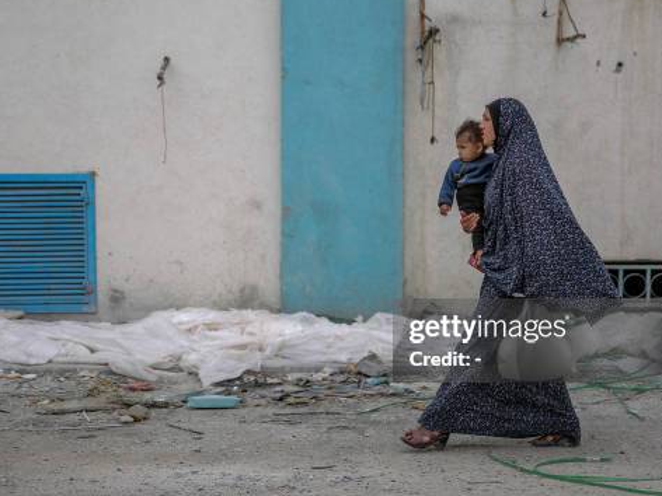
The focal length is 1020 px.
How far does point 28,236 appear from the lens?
8183 mm

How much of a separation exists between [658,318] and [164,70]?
4206mm

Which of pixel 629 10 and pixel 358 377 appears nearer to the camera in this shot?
pixel 358 377

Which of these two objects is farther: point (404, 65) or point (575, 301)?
point (404, 65)

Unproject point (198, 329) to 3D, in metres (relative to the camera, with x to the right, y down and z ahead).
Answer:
(-1.00, 0.62, 7.71)

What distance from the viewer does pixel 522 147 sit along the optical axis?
16.3 feet

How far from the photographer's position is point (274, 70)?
8.22 m

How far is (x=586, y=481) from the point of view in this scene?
4521 mm

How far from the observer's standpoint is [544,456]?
496 centimetres

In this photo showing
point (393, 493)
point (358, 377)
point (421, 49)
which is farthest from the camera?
point (421, 49)

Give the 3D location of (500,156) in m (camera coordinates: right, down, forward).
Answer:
(0.84, -0.46, 5.07)

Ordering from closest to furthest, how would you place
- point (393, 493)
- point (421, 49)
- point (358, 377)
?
1. point (393, 493)
2. point (358, 377)
3. point (421, 49)

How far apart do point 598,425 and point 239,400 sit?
6.98 ft

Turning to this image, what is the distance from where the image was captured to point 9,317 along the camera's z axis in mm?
8026

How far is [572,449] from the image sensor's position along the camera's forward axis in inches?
201

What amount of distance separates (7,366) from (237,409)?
1.96 m

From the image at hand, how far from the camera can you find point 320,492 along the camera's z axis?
444 cm

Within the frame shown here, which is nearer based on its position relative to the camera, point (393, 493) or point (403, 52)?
point (393, 493)

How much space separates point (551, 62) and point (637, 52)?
685 millimetres

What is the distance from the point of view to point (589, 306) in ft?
15.9

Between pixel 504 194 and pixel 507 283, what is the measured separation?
441mm

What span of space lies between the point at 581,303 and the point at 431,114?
3.66 meters

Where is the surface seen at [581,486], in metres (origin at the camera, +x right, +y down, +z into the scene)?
(1.09, 1.04, 4.47)
